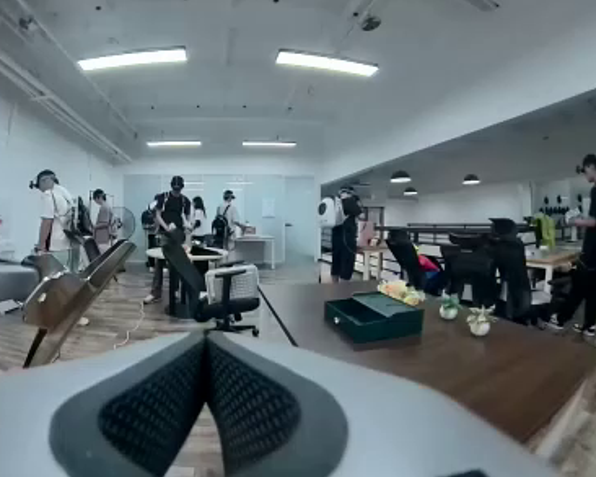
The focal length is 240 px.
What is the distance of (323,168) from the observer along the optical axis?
22.114 ft

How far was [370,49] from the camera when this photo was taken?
3.18 metres

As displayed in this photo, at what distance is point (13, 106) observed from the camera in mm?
1502

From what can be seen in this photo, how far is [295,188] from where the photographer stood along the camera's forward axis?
6469mm

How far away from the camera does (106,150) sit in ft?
14.25

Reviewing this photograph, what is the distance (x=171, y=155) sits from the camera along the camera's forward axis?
5208mm

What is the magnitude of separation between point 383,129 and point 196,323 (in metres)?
4.36

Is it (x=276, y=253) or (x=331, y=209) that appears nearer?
(x=331, y=209)

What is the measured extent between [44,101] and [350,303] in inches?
169.12

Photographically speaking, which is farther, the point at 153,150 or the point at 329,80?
the point at 153,150

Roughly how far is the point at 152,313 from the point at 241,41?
3909mm

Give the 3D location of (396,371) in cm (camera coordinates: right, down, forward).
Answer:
(25.8, 32.7, 60.4)

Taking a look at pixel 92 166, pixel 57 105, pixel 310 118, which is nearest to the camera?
pixel 57 105

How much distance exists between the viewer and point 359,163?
5282 millimetres

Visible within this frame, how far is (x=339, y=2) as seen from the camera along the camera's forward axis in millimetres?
2319

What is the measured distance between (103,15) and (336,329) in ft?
12.65

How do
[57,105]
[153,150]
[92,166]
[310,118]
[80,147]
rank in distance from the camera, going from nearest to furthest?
[57,105], [80,147], [92,166], [153,150], [310,118]

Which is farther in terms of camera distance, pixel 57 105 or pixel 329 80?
pixel 329 80

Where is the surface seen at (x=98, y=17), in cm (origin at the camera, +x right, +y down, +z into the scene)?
(-217.3, -273.6, 159.1)

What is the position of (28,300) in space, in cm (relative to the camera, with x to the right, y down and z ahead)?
(-20.5, 5.9, 11.7)

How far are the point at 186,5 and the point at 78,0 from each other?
51.56 inches

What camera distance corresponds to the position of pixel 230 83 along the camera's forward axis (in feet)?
13.06

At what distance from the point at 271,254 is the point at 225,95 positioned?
12.710ft
